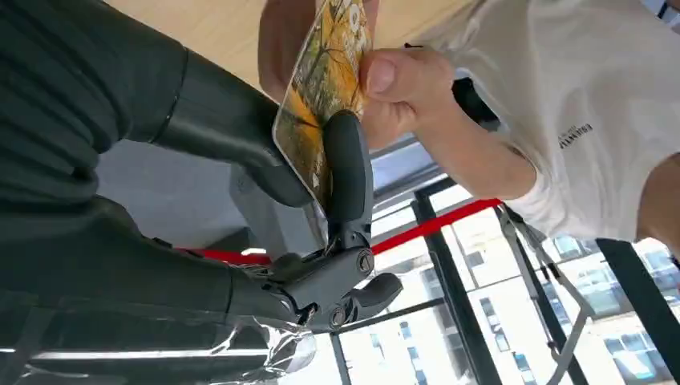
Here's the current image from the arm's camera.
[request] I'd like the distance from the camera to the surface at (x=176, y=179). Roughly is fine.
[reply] The depth of the surface at (x=176, y=179) is 216 centimetres.
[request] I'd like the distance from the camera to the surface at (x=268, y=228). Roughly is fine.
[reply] The depth of the surface at (x=268, y=228) is 128 centimetres.
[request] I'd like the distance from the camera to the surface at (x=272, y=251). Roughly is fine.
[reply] The depth of the surface at (x=272, y=251) is 125 centimetres.
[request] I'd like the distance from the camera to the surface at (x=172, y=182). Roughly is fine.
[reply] The depth of the surface at (x=172, y=182) is 218 centimetres.
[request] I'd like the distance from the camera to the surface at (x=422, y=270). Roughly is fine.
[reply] The depth of the surface at (x=422, y=270) is 365 centimetres.
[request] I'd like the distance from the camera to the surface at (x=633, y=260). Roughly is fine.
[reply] The depth of the surface at (x=633, y=260) is 244 centimetres.
